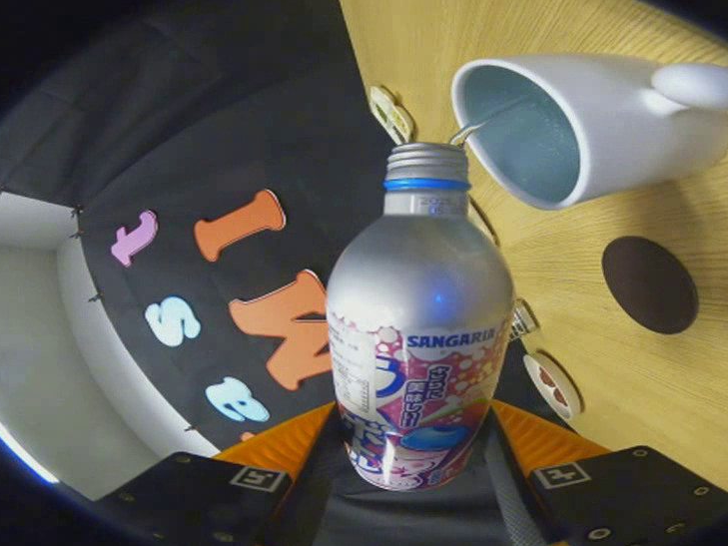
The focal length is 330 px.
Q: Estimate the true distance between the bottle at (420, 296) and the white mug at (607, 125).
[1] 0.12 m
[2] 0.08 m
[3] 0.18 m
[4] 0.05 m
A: 2
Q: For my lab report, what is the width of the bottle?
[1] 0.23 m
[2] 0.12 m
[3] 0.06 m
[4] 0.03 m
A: 3
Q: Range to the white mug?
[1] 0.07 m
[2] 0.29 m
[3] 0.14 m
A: 1
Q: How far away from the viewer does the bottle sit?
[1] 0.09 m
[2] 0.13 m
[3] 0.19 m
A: 1
